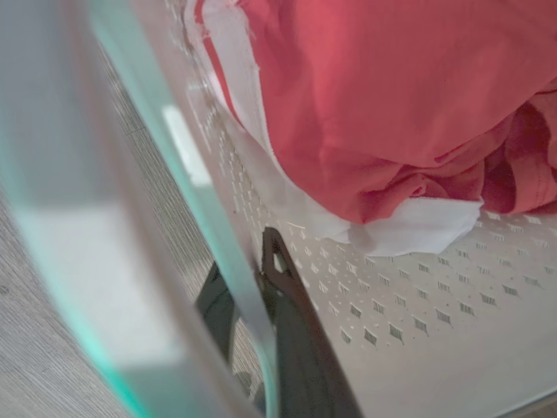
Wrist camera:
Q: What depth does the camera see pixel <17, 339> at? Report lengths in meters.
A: 0.276
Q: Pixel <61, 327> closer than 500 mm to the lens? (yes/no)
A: yes
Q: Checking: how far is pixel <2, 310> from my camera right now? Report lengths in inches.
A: 10.2
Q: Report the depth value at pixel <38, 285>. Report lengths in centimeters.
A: 25.5
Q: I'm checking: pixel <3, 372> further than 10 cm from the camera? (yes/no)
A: yes
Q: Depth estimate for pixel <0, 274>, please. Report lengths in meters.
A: 0.244
